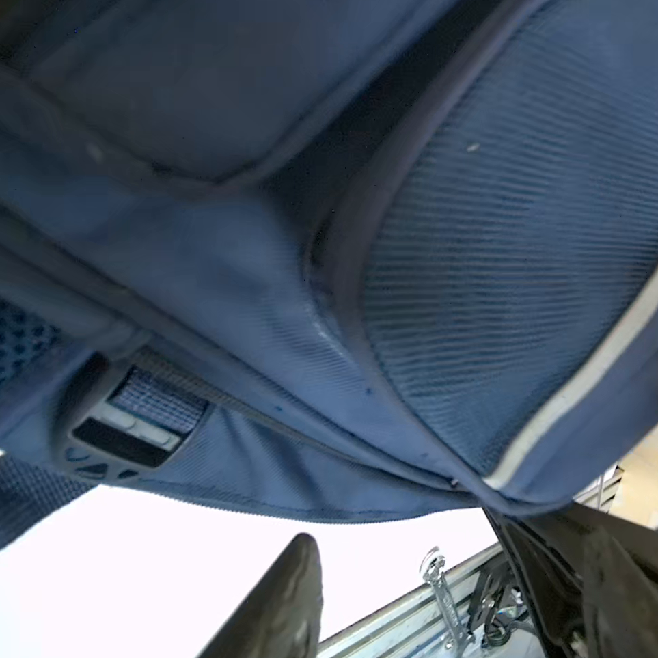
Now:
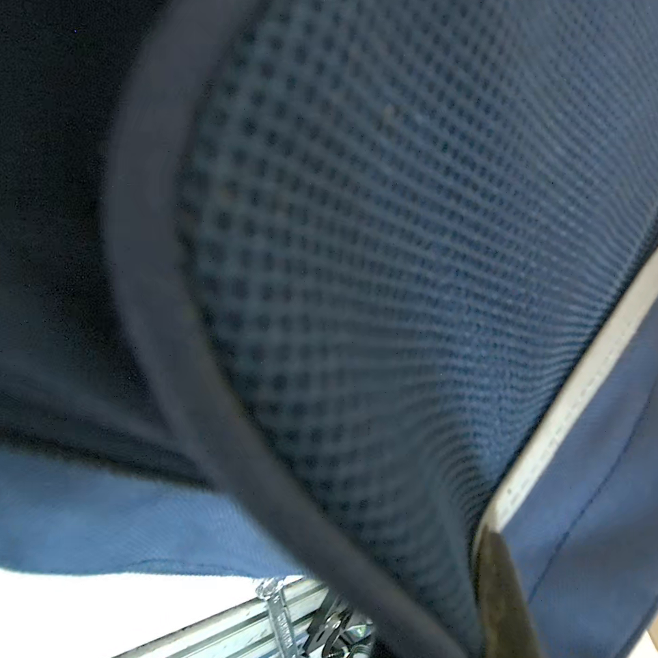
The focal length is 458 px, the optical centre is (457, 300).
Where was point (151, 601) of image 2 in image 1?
[352, 590]
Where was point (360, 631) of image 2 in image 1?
[512, 612]
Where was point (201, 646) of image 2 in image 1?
[391, 625]
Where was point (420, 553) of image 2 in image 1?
moved
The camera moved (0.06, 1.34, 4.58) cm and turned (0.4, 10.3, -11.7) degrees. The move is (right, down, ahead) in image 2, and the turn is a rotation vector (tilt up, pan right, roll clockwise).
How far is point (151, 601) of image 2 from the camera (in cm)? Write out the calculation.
In image 1: (352, 590)
Lens distortion: small, but non-square pixels can throw off triangulation
Estimated depth ≈ 23.2 cm
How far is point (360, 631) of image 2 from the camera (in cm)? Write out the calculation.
In image 1: (512, 612)
Lens distortion: small, but non-square pixels can throw off triangulation
Estimated depth ≈ 44.9 cm
